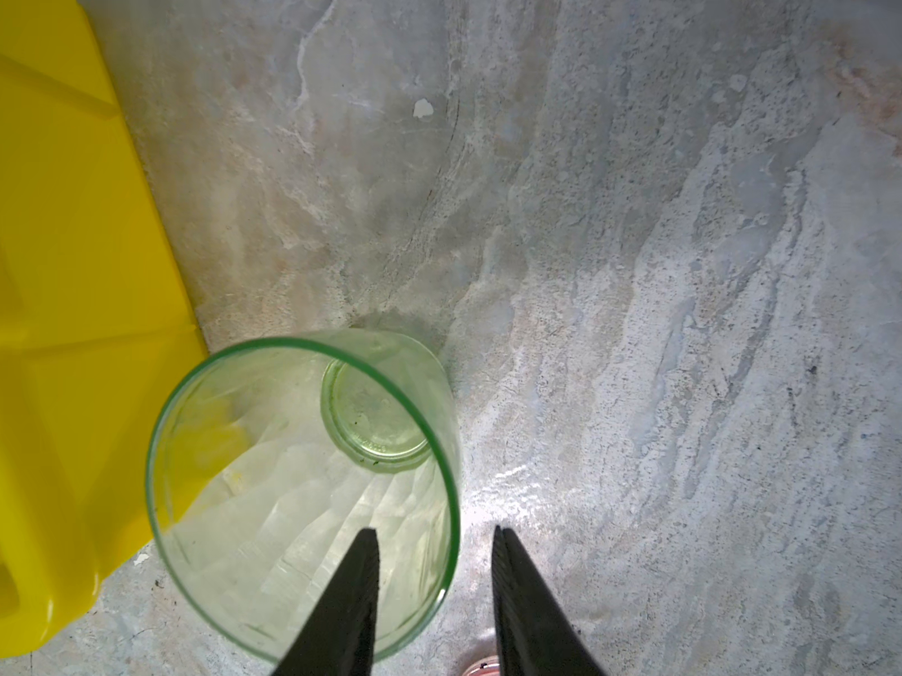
| TCP lateral offset to the yellow bin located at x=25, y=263 | left: 0.12 meters |
| Gripper-view vertical move to the yellow bin | up |
